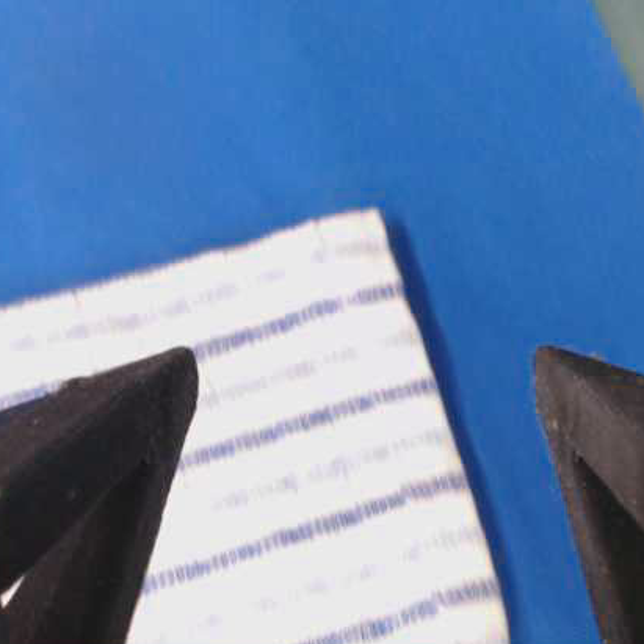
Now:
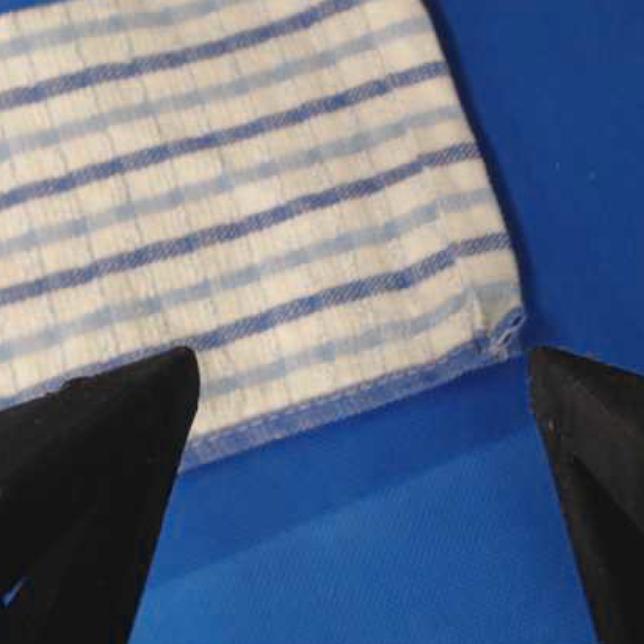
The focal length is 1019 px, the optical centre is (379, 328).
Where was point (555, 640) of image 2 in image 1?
out of view
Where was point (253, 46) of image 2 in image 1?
[226, 351]
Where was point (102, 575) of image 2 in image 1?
on the gripper
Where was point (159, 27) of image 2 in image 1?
[125, 330]
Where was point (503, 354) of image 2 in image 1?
out of view
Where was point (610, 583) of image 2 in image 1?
on the gripper
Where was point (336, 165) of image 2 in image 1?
[312, 499]
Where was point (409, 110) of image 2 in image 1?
[394, 435]
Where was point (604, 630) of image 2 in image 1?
on the gripper
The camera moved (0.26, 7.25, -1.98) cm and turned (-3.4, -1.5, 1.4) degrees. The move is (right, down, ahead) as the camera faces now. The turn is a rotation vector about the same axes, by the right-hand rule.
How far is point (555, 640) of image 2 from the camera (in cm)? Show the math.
In image 1: out of view, so can't triangulate
Estimated depth ≈ 24.5 cm
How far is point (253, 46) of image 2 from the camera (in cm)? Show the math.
In image 1: (226, 351)
Lens distortion: small
Corrected for the turn = (226, 351) rotated by (3.4, 1.5, -1.4) degrees = (253, 294)
Parallax in y = 294 − 46 = 248 px
Pixels from centre = 294 − 328 = -34 px
Depth = (focal length × move down − pixels from centre × move ahead) / parallax = (1019 × 7.25 − (-34) × (-1.98)) / 248 = (7387.75 − 67.32) / 248 = 7320.43 / 248 = 29.5 cm
